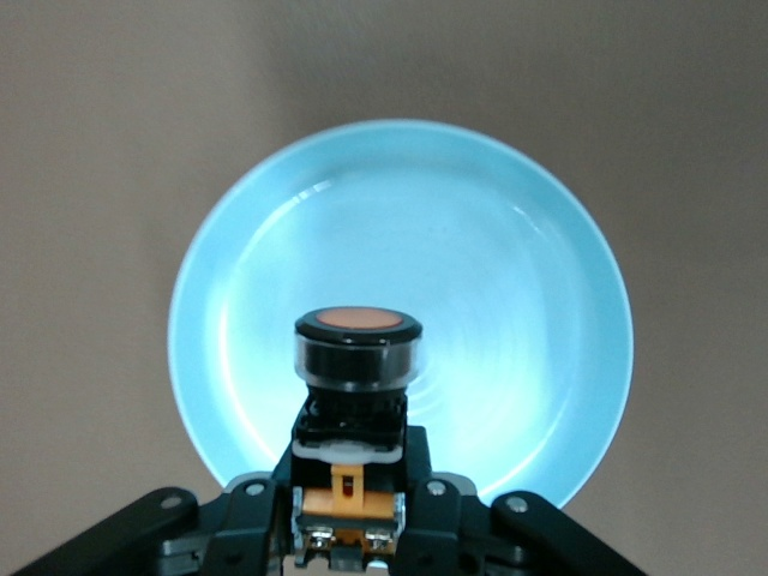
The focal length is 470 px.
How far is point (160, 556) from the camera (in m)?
0.102
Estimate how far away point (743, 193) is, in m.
0.191
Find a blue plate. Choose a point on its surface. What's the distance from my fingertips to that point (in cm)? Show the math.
Where the fingertips would meet: pixel (358, 469), depth ≈ 16.4 cm
Blue plate: pixel (427, 221), depth ≈ 18.9 cm
Ahead = object depth − fingertip depth = 18.9 − 16.4 = 2.5 cm
Right of the fingertips ≈ 2.7 cm
Down from the fingertips ≈ -9.1 cm
Straight-line distance = √(ahead² + right² + down²) = √(2.5² + 2.7² + (-9.1)²) = 9.8 cm
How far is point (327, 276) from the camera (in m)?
0.195
